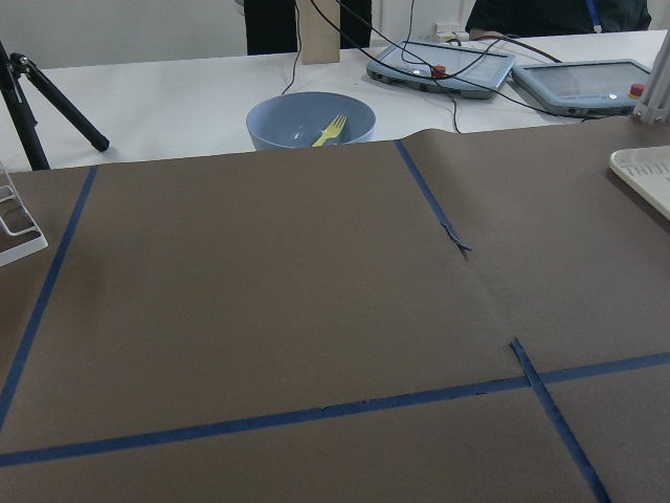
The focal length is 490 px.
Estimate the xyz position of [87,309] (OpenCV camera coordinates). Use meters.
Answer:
(-0.220, 0.049, 0.433)

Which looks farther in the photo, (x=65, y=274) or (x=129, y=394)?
(x=65, y=274)

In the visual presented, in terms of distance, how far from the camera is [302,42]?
3.710 ft

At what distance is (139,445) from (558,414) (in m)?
0.299

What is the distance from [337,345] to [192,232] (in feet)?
0.706

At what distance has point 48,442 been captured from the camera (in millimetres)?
338

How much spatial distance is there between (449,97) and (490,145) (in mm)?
402

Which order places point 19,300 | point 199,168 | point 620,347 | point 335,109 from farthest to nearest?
point 335,109 → point 199,168 → point 19,300 → point 620,347

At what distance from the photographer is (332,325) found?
0.419 m

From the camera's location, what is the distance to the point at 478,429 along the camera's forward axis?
347 mm

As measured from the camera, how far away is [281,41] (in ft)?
4.776

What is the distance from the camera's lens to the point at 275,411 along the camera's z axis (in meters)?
0.357

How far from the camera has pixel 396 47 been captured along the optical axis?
115.6 cm

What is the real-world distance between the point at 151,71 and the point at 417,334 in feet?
3.298

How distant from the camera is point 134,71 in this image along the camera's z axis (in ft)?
3.717

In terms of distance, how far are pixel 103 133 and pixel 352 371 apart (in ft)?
2.475

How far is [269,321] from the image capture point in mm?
423

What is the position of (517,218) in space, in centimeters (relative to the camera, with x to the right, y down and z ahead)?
(20.0, -3.9, 53.4)

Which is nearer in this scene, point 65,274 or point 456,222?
point 65,274

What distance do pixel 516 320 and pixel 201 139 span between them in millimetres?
667

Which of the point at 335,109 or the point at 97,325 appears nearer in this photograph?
the point at 97,325

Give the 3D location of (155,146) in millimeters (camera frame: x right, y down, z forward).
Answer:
(-321, -193, 869)

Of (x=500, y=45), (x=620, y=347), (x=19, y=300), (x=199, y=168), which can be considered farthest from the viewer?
(x=500, y=45)
